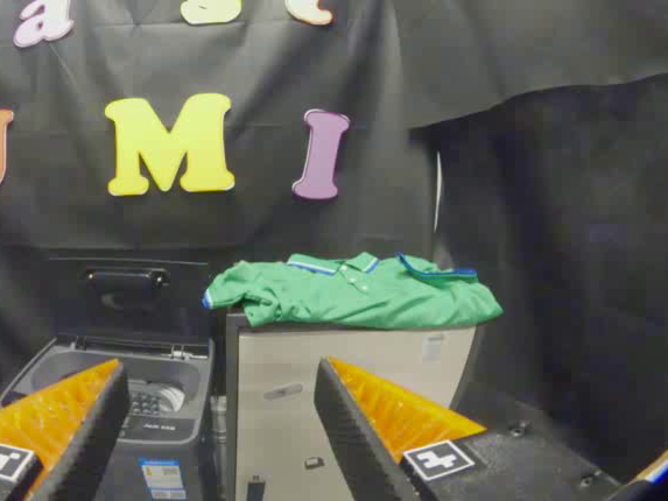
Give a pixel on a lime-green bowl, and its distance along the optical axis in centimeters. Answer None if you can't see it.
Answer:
None
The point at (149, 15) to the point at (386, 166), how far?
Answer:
~89.7 cm
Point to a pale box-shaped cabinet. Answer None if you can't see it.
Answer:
(287, 447)
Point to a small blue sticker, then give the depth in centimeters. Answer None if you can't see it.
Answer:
(162, 479), 42.4 cm
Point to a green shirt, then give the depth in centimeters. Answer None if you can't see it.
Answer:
(353, 293), 54.5 cm
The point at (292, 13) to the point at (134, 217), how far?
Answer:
~88.5 cm
